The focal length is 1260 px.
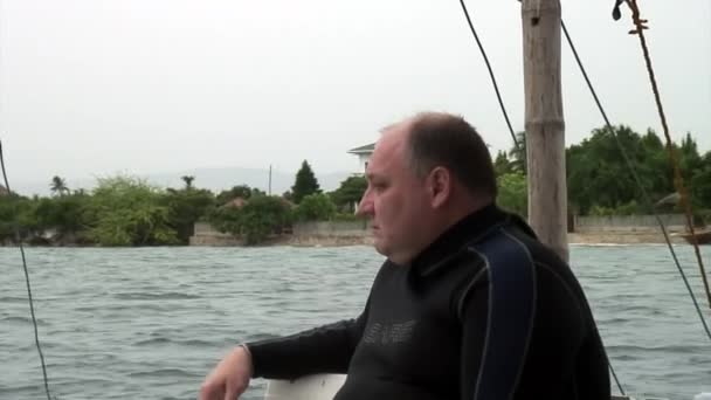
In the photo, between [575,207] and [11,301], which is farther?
[575,207]

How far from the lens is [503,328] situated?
1713 mm

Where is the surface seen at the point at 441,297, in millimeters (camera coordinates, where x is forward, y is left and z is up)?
(1863, -127, -144)

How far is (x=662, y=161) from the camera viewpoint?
47.3 meters

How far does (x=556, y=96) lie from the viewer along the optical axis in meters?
3.48

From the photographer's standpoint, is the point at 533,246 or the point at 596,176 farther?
the point at 596,176

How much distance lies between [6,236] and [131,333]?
166ft

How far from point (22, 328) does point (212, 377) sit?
51.8 ft

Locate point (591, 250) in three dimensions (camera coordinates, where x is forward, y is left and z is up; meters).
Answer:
(53.38, -9.99, -2.16)

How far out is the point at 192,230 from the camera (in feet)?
245

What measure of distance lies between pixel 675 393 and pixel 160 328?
10385 millimetres

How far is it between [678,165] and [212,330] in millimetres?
12579

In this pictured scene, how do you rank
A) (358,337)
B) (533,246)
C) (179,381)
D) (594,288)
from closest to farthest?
1. (533,246)
2. (358,337)
3. (179,381)
4. (594,288)

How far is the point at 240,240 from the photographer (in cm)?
7000

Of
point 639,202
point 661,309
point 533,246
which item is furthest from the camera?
point 639,202

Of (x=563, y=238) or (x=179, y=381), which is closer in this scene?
(x=563, y=238)

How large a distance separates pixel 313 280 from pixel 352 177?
48.5 meters

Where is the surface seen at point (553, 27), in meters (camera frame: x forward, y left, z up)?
(3.48, -0.55, 0.48)

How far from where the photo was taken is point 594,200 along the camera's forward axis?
60.2m

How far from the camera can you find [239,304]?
21.4m

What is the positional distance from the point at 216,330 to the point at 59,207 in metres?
56.8

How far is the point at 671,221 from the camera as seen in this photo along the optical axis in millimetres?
57500

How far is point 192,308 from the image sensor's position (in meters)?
20.7
